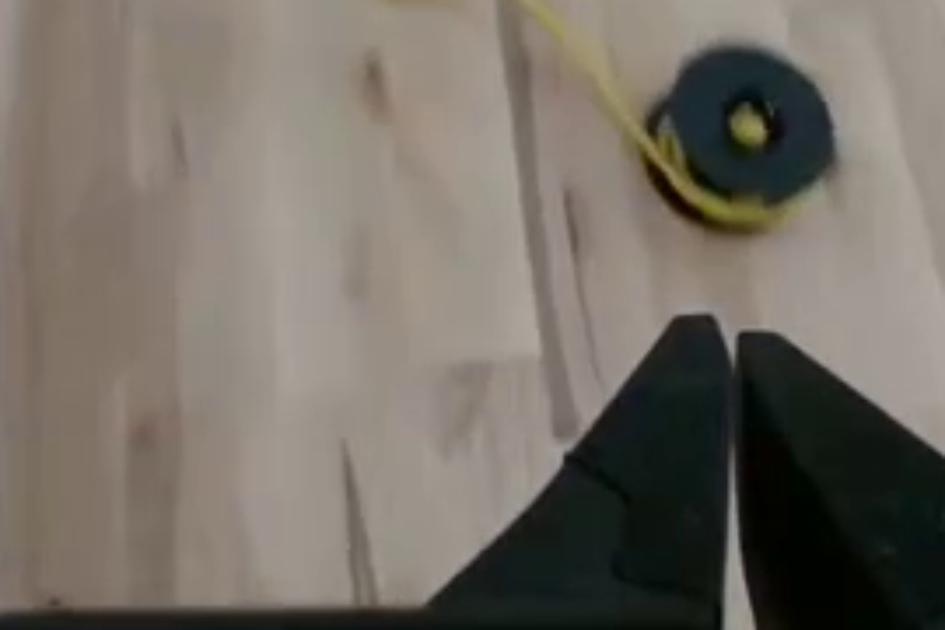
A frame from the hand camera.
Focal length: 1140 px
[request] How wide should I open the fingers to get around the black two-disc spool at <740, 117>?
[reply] About 2.5 inches.
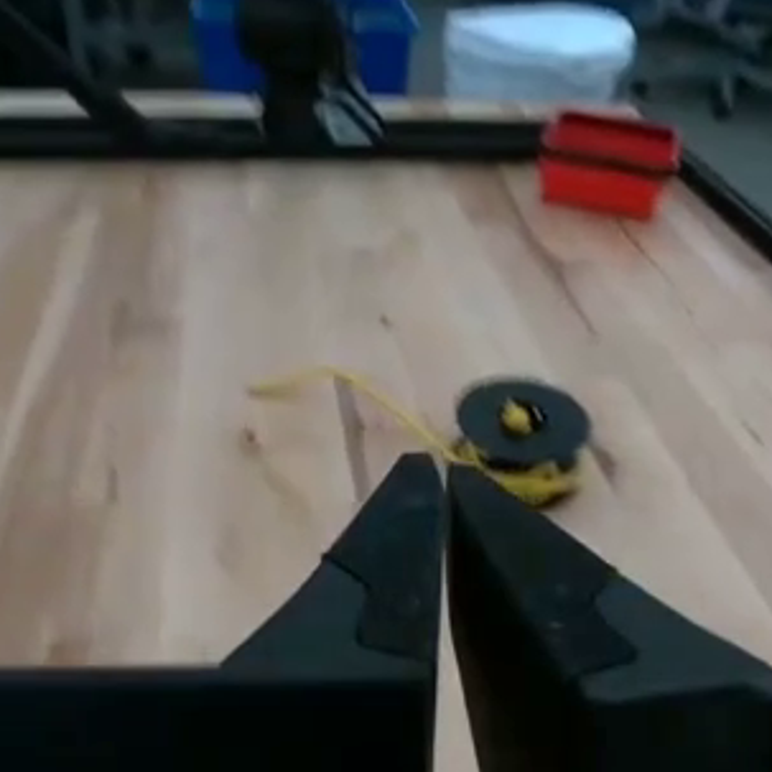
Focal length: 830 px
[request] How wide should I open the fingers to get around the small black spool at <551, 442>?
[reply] About 2.6 inches.
